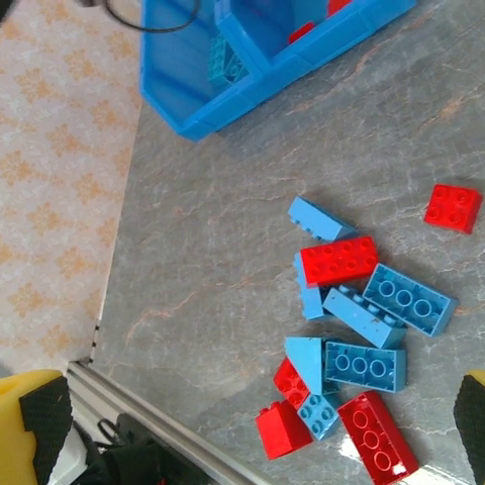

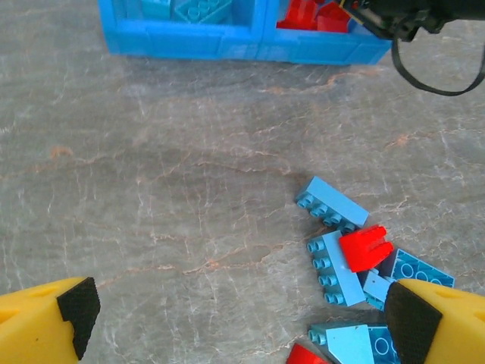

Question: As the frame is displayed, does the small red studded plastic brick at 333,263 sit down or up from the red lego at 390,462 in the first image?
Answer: up

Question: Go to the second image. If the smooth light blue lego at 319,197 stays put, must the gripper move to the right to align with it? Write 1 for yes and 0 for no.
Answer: 1

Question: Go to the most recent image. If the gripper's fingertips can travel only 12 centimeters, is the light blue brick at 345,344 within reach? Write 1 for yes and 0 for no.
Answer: 0

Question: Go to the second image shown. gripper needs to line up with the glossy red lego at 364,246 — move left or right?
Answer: right

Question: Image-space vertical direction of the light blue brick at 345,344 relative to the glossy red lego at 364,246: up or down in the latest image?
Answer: down

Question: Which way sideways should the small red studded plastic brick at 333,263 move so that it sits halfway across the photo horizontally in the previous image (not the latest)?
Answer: left

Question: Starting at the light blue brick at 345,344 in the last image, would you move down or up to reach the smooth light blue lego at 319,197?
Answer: up

